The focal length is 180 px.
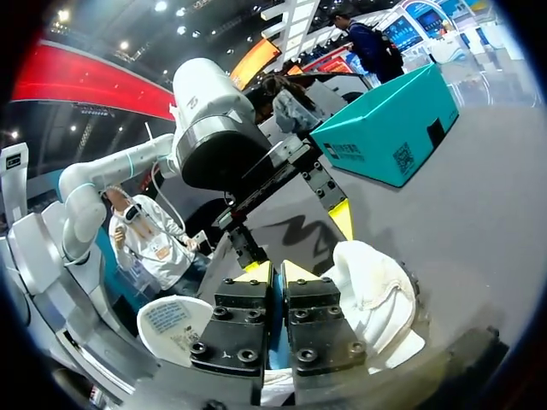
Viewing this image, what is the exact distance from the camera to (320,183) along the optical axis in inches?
6.07

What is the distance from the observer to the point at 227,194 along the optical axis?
20.9 centimetres

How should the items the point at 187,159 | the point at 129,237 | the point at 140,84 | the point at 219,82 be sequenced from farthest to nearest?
the point at 140,84, the point at 129,237, the point at 219,82, the point at 187,159

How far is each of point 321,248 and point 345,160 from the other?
247 millimetres

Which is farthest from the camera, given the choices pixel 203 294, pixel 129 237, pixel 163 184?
pixel 163 184

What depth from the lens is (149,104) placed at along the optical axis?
415.3 centimetres

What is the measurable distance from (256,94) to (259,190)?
8.187 ft

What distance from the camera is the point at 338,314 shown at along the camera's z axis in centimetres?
6.2

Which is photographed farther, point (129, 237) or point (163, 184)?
point (163, 184)

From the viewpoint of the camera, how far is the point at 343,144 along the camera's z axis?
38.3 cm

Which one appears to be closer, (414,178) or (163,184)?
(414,178)

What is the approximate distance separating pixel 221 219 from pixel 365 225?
220mm

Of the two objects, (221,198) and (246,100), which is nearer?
(246,100)

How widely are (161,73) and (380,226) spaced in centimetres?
636.8

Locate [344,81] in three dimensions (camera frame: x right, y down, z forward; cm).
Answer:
(103.9, -177.7, 225.2)

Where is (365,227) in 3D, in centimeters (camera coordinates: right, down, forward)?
(14.1, 5.0, 26.5)

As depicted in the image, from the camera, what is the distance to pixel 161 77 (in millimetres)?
3854

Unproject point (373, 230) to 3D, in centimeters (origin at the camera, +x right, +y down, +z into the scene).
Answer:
(14.7, 5.1, 24.7)

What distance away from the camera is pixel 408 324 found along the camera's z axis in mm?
65

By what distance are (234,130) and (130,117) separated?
21.372 ft

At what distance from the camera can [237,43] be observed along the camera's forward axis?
14.241 ft

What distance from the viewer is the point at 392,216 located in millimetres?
235

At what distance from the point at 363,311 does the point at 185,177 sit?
15.9 cm
